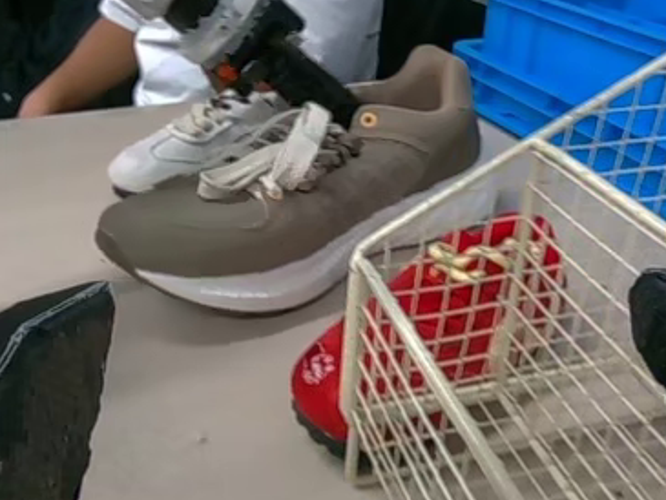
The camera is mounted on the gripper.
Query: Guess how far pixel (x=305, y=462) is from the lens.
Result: ~30.4 centimetres
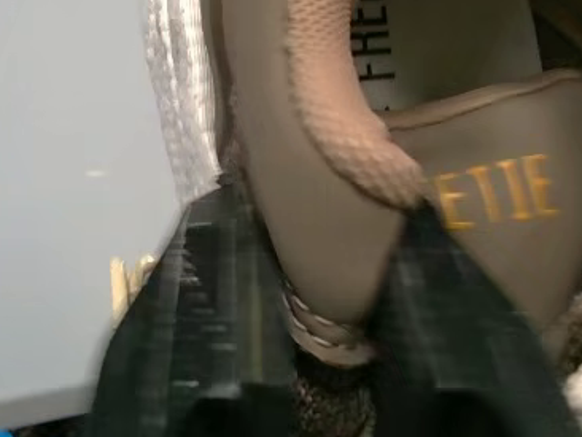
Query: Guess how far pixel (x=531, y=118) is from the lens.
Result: ~9.2 centimetres
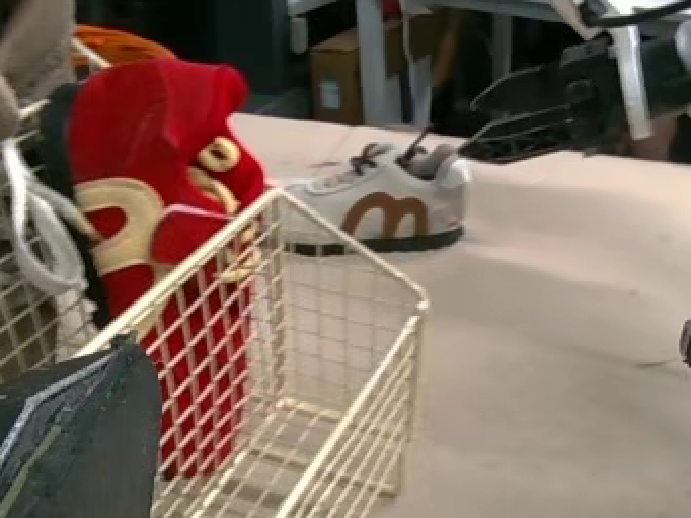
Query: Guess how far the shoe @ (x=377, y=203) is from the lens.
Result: ~53.8 centimetres
